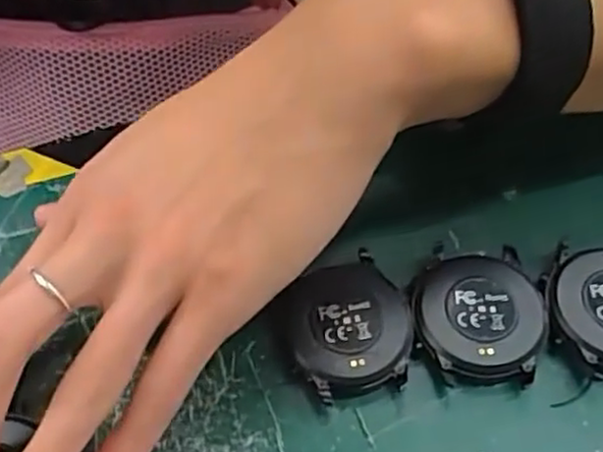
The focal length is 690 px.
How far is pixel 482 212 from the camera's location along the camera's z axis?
277 mm

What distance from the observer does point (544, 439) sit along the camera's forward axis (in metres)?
0.23

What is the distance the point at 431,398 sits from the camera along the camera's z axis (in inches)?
9.29

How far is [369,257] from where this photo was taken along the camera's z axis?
254mm

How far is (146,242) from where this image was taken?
0.20 metres

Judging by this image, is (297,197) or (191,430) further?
(191,430)

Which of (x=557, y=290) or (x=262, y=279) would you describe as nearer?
(x=262, y=279)

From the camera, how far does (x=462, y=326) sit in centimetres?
23.7

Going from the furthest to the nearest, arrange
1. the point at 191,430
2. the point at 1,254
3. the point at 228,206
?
the point at 1,254 > the point at 191,430 > the point at 228,206

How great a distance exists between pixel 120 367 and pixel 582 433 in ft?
0.49

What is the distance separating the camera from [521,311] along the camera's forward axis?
240 mm

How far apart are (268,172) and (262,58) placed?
0.125 feet

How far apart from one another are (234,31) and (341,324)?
0.24 m

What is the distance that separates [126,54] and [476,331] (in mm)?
266

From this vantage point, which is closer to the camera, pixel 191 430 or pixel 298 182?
pixel 298 182

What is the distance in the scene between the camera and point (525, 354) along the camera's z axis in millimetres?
233

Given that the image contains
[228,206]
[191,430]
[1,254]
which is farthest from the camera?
[1,254]

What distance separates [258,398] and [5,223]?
0.13m

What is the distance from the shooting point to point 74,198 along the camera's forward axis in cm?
22.2

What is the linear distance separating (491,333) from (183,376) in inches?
4.10

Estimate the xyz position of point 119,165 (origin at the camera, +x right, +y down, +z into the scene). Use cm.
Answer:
(-5.7, -1.9, 21.6)

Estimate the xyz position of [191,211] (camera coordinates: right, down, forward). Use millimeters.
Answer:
(-32, -4, 197)

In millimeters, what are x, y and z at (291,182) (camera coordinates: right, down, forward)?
(-3, -13, 202)
